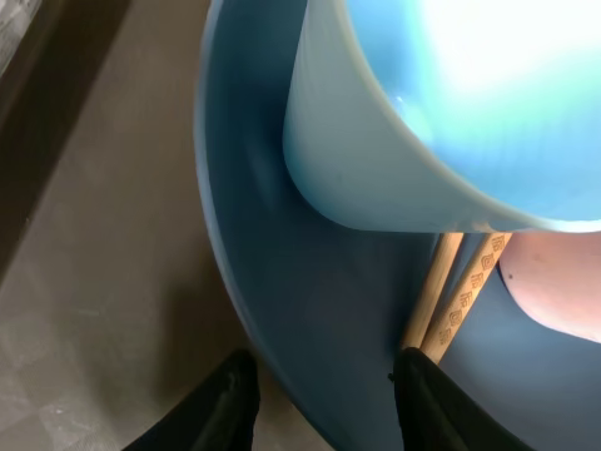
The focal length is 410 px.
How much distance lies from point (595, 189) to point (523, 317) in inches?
3.32

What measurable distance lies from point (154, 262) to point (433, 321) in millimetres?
89

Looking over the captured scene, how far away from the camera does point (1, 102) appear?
0.367ft

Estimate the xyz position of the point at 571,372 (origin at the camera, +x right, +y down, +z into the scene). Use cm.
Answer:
(9.3, 5.0, 13.3)

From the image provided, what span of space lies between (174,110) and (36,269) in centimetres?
6.1

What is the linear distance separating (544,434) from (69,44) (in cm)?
18.8

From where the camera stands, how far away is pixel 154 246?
0.409ft

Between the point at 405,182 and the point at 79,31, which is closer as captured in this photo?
the point at 405,182

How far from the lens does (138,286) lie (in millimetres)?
122

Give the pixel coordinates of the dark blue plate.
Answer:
(293, 251)

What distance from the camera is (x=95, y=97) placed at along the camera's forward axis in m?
0.127

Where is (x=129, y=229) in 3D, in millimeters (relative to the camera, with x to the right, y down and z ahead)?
(-51, 1, 124)

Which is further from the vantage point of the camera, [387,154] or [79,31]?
[79,31]

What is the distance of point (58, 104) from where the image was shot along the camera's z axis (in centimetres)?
12.1

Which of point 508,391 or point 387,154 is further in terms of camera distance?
point 508,391

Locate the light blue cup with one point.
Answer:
(483, 113)

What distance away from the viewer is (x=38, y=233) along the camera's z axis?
0.118 meters

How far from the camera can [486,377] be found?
0.133 meters

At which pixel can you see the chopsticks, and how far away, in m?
[462,301], 0.129 m

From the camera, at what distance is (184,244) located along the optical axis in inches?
4.99
